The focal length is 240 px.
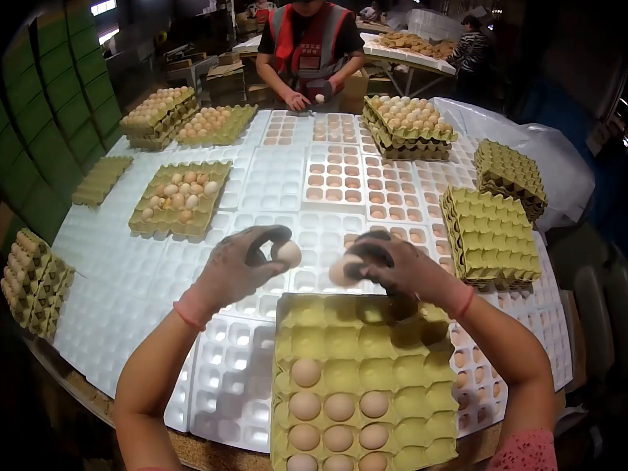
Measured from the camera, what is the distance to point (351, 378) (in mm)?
294

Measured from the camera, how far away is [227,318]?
1.592 feet

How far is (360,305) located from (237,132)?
0.768 m

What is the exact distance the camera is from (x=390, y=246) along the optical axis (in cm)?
28.5

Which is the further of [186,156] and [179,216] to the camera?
[186,156]

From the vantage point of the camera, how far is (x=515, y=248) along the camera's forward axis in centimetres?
47.8

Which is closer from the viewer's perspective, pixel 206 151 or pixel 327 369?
pixel 327 369

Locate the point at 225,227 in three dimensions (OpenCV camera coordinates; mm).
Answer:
(-239, -20, 624)

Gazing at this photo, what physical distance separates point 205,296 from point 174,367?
10.3cm

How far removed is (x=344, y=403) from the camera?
0.880 feet

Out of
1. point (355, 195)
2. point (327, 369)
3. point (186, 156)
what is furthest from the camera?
point (186, 156)

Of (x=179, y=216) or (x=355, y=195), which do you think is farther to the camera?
(x=355, y=195)

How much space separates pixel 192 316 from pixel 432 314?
0.369 metres

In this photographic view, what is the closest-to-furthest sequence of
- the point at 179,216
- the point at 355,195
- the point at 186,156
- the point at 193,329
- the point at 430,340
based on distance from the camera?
the point at 193,329, the point at 430,340, the point at 179,216, the point at 355,195, the point at 186,156

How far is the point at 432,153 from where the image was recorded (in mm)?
788

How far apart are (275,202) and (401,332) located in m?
0.494

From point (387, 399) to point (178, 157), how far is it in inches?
39.33

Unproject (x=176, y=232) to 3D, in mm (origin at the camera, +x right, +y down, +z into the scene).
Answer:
(-386, -8, 596)

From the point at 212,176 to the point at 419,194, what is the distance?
650mm

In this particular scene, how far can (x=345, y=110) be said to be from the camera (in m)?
1.958

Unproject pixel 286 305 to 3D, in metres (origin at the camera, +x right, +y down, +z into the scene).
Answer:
(-0.042, 0.107, 0.356)

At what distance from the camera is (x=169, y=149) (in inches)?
33.46

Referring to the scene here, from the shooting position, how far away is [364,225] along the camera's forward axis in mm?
632
